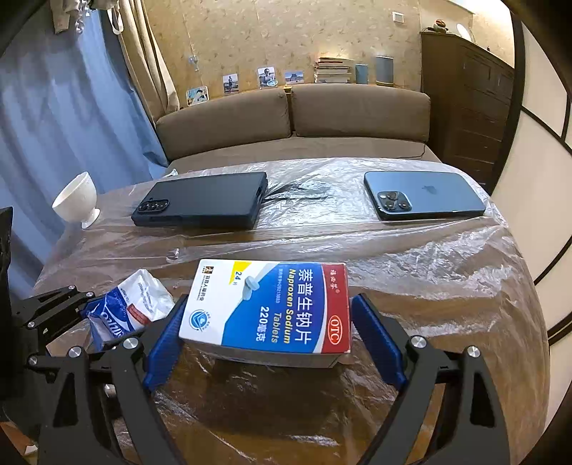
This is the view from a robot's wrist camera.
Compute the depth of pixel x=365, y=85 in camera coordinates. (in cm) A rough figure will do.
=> It's 99 centimetres away.
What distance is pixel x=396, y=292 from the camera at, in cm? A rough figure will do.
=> I'd say 13 centimetres.
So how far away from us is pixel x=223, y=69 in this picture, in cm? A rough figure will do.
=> 113 centimetres from the camera.
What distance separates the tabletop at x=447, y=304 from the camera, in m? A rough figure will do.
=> The camera is 0.11 metres from the tabletop at x=447, y=304.
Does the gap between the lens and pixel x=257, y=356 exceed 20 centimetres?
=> no
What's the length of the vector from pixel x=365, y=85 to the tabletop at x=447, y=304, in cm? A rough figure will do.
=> Around 137 centimetres, point to point.
